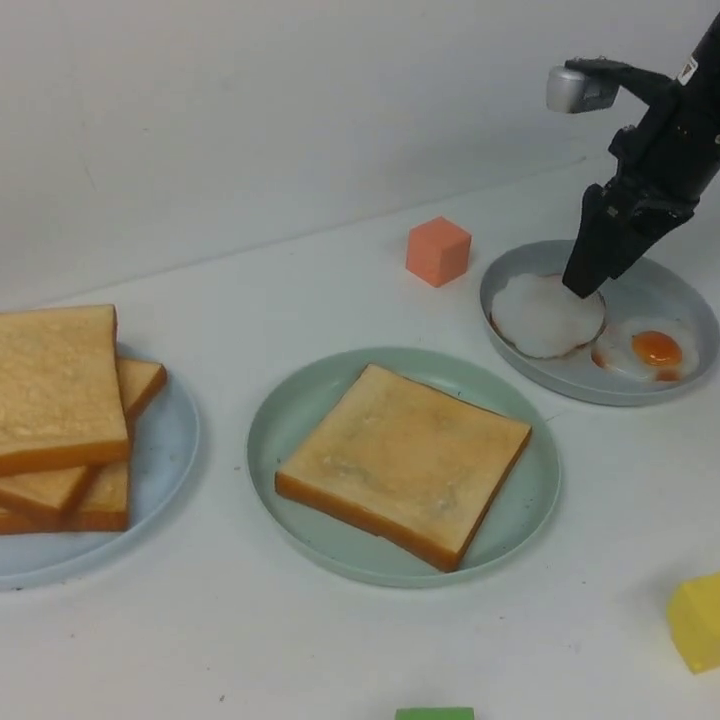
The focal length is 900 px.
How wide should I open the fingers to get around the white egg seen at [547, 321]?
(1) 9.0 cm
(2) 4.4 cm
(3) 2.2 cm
1

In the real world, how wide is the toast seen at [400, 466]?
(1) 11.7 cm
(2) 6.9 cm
1

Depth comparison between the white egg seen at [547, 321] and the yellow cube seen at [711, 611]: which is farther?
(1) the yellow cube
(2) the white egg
2

